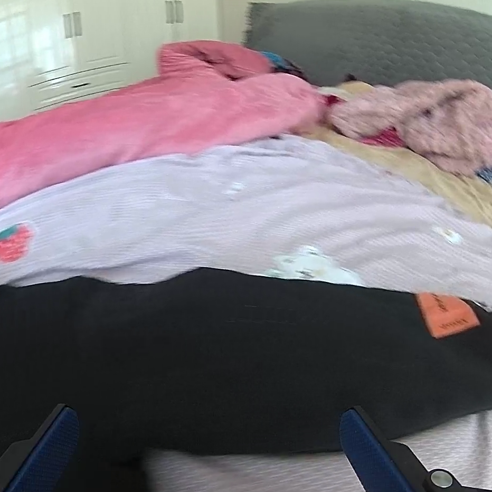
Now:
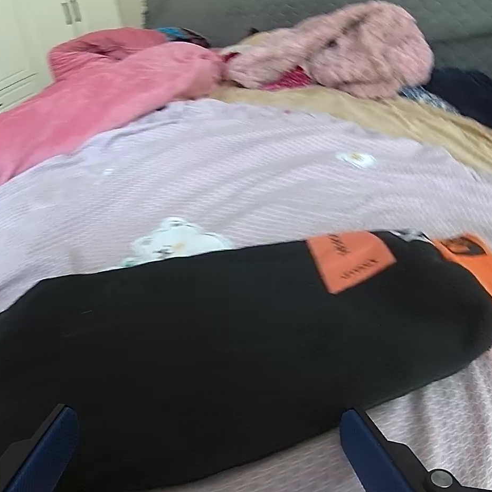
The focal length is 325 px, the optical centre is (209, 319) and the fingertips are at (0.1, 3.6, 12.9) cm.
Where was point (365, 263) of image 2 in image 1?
[457, 321]
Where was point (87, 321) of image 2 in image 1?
[252, 313]
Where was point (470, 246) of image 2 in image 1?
out of view
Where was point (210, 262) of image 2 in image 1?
[349, 292]
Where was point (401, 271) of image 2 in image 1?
[481, 331]
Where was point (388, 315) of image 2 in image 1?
[470, 360]
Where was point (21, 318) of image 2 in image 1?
[180, 295]
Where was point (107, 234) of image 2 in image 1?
[248, 243]
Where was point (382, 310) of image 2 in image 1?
[466, 355]
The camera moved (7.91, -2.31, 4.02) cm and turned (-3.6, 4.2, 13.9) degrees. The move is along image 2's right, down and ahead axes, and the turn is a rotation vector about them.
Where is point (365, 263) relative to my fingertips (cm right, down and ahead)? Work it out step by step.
In image 1: (457, 321)
Lens distortion: too large to triangulate
Depth ≈ 16.0 cm
Right of the camera ≈ 8.4 cm
Down from the camera ≈ -3.0 cm
Offset = (right, down, depth) − fingertips = (8.4, -3.0, 16.0) − (0.1, 3.6, 12.9) = (8.3, -6.6, 3.1) cm
Between the fingers? no
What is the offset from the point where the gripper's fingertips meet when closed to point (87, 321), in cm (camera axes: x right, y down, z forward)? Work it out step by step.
In image 1: (252, 313)
Lens distortion: small
With the camera's turn undone = (252, 313) rotated by (3.6, -4.2, -13.9) degrees = (223, 286)
Parallax in x = 223 − 87 = 136 px
Pixels from centre = 223 − 209 = 14 px
Depth = (focal length × move right − pixels from centre × move ahead) ÷ parallax = (325 × 7.91 − 14 × 4.02) ÷ 136 = (2570.75 − 56.28) ÷ 136 = 2514.47 ÷ 136 = 18.5 cm
Right of the camera ≈ -7.3 cm
Down from the camera ≈ 0.1 cm
Offset = (right, down, depth) − fingertips = (-7.3, 0.1, 18.5) − (0.1, 3.6, 12.9) = (-7.4, -3.5, 5.6) cm
Between the fingers? no
